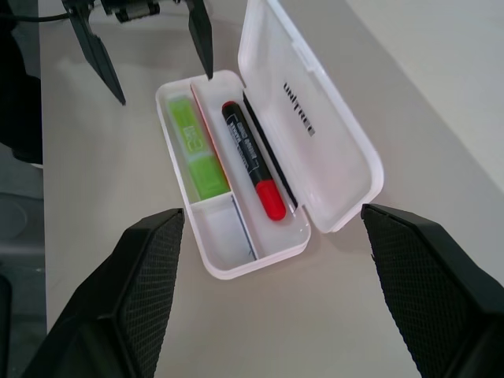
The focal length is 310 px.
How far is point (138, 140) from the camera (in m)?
0.300
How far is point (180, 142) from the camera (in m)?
0.284
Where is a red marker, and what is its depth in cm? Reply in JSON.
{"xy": [266, 189], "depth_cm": 25.6}
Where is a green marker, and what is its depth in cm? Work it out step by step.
Pixel: (205, 169)
Edges: (183, 152), (208, 142)
Span in the image = √((208 − 183)² + (152 − 142)²) = 27 px
Real span ≈ 2.3 cm
Distance = focal length × real span ÷ span in the image = 310 × 2.3 ÷ 27 = 26.4 cm
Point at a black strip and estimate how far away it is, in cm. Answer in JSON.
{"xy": [246, 100], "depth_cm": 30.7}
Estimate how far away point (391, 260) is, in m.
0.085
